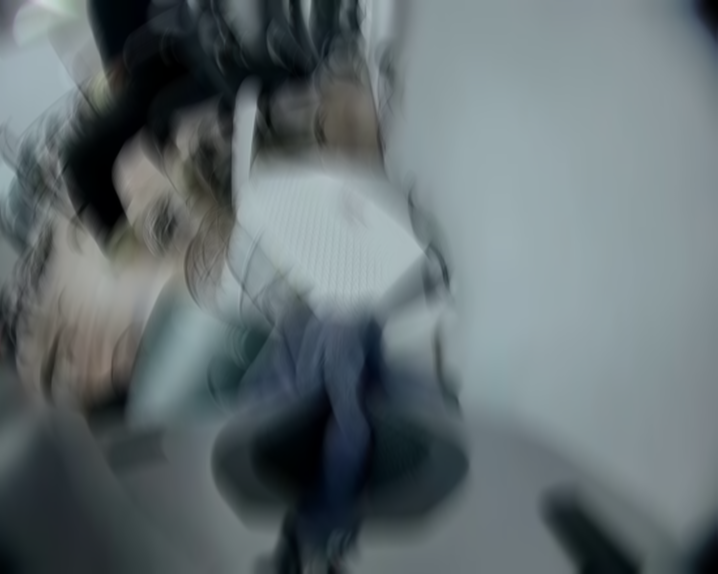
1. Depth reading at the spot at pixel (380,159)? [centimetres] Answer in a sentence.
Seen from the camera, the spot at pixel (380,159) lies at a depth of 84.4 centimetres.
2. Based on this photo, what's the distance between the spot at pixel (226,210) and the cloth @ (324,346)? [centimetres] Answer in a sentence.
A string stretched from the spot at pixel (226,210) to the cloth @ (324,346) would measure 88.0 centimetres.
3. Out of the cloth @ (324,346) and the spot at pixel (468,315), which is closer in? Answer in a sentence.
Of the spot at pixel (468,315) and the cloth @ (324,346), the one nearer the lens is the cloth @ (324,346).
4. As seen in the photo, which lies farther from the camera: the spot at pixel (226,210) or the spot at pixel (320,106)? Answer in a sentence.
In terms of distance to the camera, between the spot at pixel (226,210) and the spot at pixel (320,106) the larger belongs to the spot at pixel (320,106).
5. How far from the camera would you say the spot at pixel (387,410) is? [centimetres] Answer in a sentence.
The range from the camera to the spot at pixel (387,410) is 7.6 centimetres.
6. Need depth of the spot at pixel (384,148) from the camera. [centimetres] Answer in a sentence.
The camera is separated from the spot at pixel (384,148) by 73.9 centimetres.
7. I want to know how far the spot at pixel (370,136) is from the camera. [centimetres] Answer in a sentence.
By my estimate, the spot at pixel (370,136) is 93.4 centimetres from the camera.
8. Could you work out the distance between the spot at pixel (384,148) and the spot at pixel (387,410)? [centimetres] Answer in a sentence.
The spot at pixel (384,148) and the spot at pixel (387,410) are 93.0 centimetres apart.
